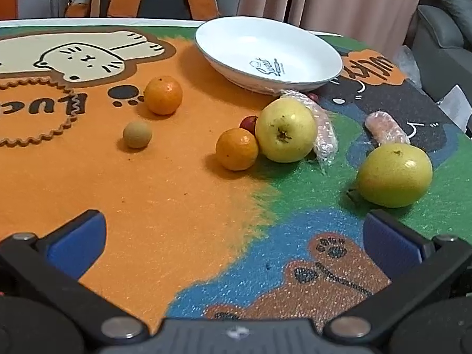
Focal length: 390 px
Question: width of the small orange at (x=236, y=150)?
A: 3.8 cm
B: 6.2 cm
C: 10.0 cm
D: 16.0 cm
Answer: A

Question: Work out how far the small orange at (x=236, y=150) is from the round yellow pear at (x=396, y=174).
A: 36.8 cm
B: 9.3 cm
C: 14.7 cm
D: 23.2 cm
Answer: C

